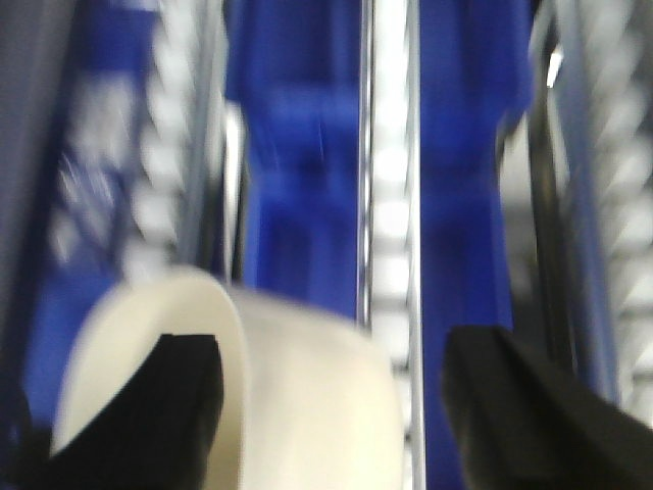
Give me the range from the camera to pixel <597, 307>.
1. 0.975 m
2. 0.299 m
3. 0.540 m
2
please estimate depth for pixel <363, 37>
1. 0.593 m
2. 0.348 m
2
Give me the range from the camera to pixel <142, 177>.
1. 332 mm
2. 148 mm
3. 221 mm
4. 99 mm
1
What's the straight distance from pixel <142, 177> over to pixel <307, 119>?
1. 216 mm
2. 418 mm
2
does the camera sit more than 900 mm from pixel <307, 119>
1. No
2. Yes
1
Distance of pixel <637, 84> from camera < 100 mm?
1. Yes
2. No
2
